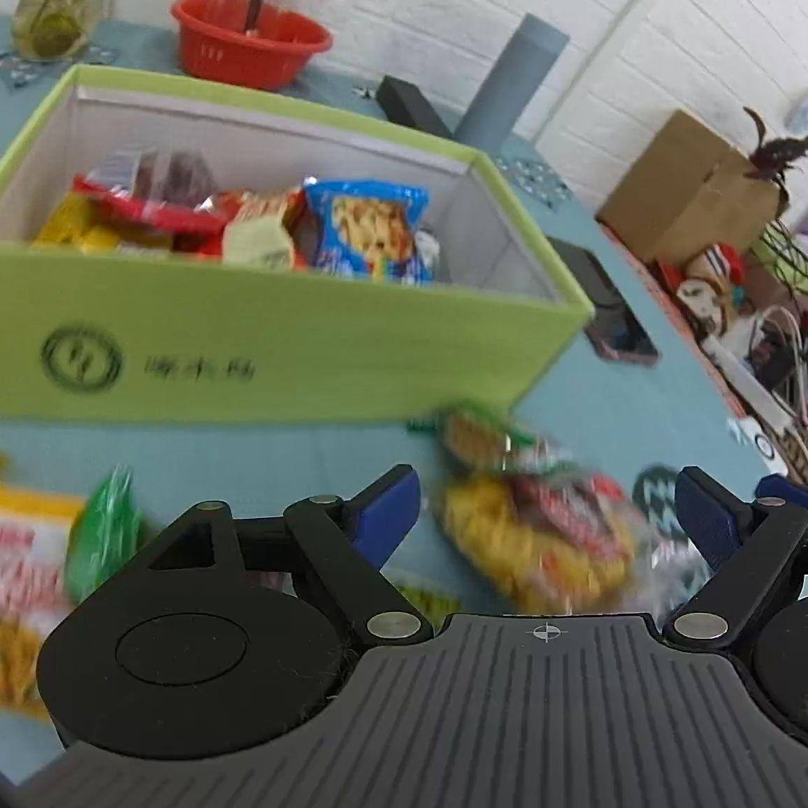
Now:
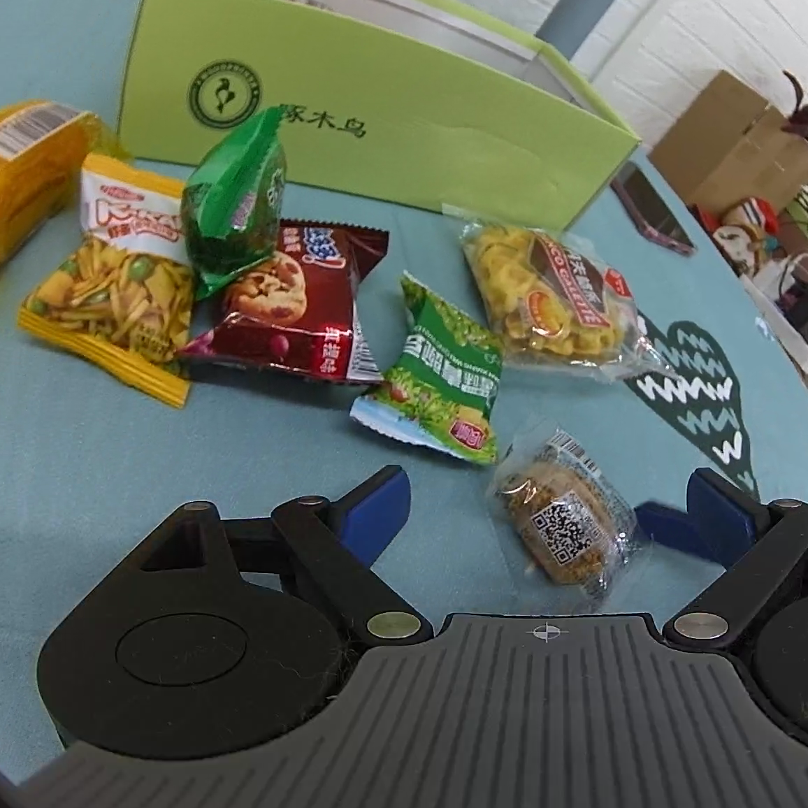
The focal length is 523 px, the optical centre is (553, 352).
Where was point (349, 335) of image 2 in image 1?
hidden
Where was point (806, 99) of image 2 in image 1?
[769, 135]
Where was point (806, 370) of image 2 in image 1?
[781, 431]
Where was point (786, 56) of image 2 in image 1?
[745, 86]
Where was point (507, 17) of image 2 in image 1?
[439, 79]
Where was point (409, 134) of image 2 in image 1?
[309, 363]
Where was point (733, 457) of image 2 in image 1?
hidden
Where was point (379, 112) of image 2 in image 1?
[268, 348]
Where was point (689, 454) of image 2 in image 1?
hidden
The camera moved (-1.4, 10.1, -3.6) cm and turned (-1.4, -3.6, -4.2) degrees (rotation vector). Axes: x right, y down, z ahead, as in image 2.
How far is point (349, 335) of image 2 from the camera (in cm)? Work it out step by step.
Same point in image 1: hidden, so can't triangulate
Estimated depth ~ 16.3 cm
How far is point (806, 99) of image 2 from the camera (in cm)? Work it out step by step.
Same point in image 1: (769, 135)
Lens distortion: too large to triangulate
Estimated depth ~ 96.3 cm
